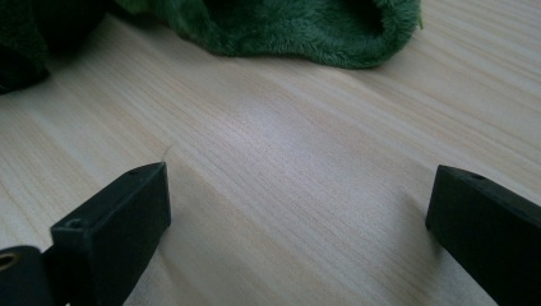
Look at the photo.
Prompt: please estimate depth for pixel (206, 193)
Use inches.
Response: roughly 4.1 in

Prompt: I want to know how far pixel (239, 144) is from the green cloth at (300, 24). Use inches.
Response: roughly 2.7 in

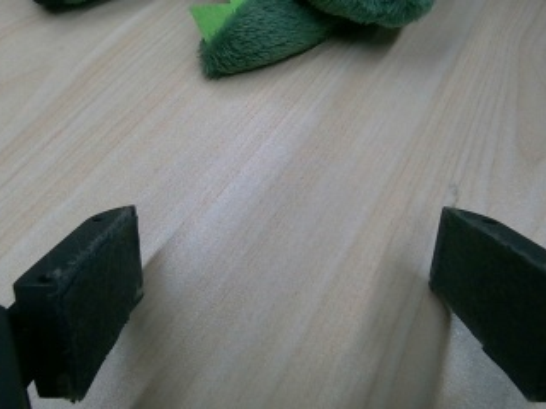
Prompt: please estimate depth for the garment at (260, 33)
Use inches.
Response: roughly 5.2 in

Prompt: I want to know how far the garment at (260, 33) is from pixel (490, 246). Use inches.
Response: roughly 4.0 in

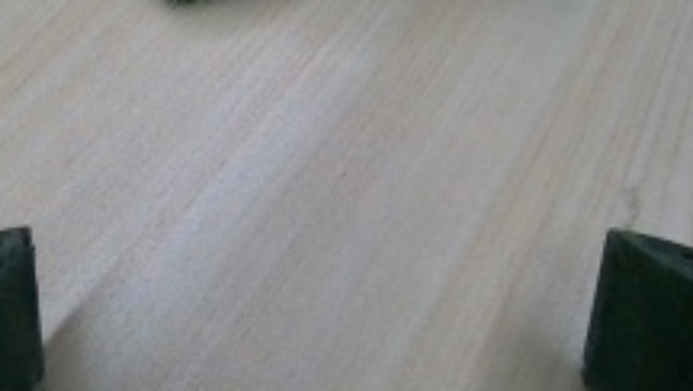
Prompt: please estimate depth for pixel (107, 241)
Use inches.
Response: roughly 4.3 in

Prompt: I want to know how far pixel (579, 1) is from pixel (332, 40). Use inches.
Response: roughly 2.0 in

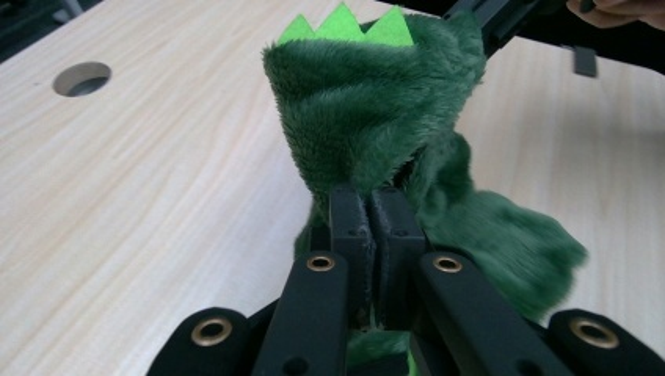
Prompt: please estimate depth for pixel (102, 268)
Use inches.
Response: roughly 8.5 in

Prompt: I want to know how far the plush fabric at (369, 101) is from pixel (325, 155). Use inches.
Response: roughly 1.0 in

